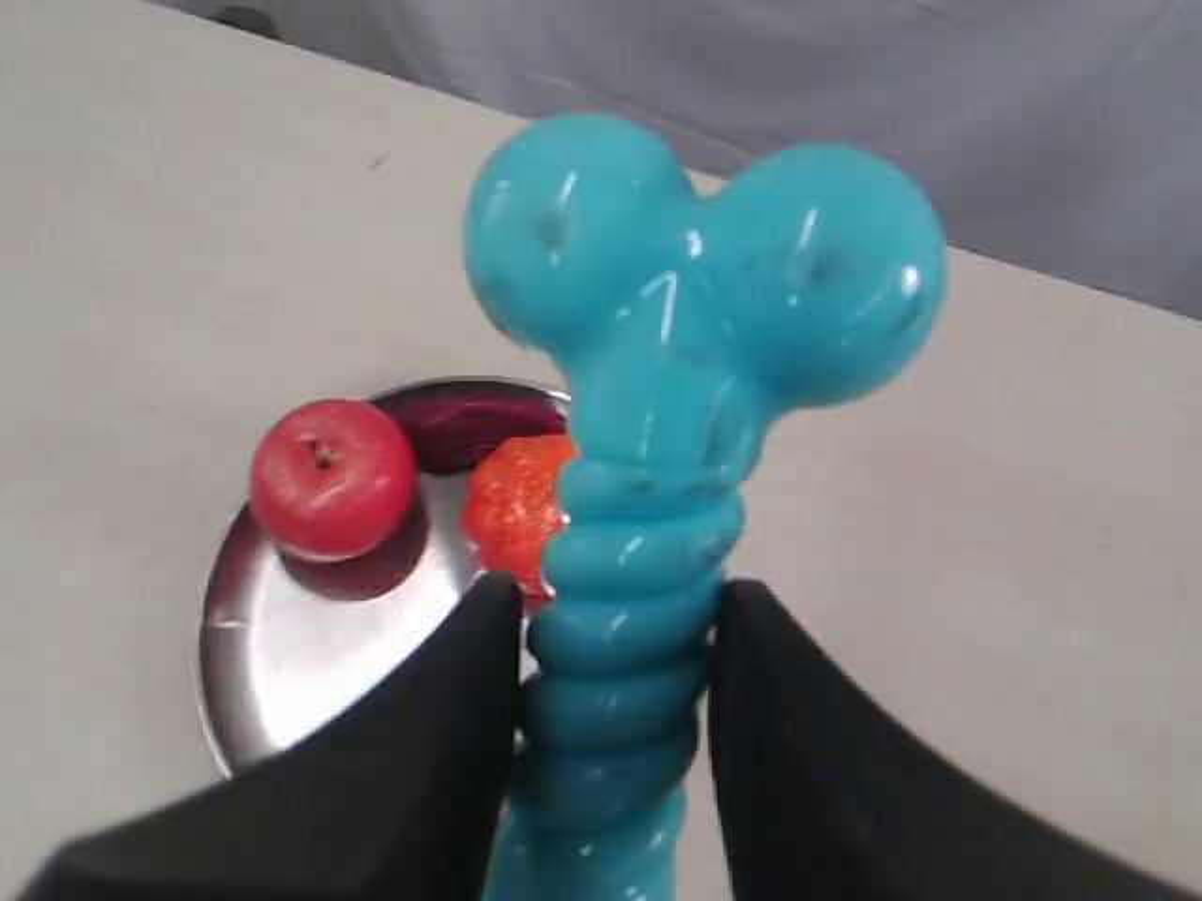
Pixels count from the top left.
Swiping on a touchscreen showing this image from the fruit at x=515, y=509 straight over to the apple, would the swipe go left or right? Left
If the fruit at x=515, y=509 were pushed sideways until it fit snugly against the apple, which way would it travel in the photo, left or right? Left
Sliding the plate at x=312, y=648 straight sideways out of the frame, which way is the shorter trip, left or right? Left
